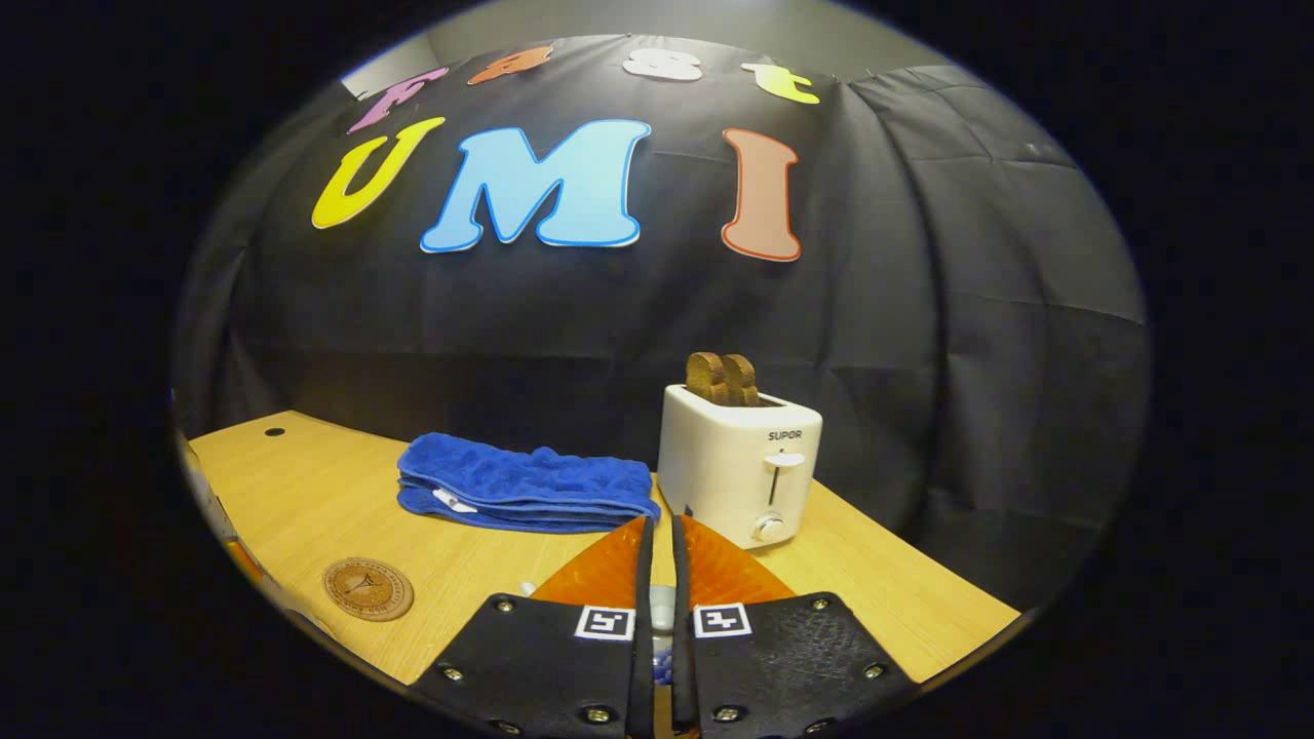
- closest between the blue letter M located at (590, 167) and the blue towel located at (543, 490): the blue towel
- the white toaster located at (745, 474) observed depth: 26cm
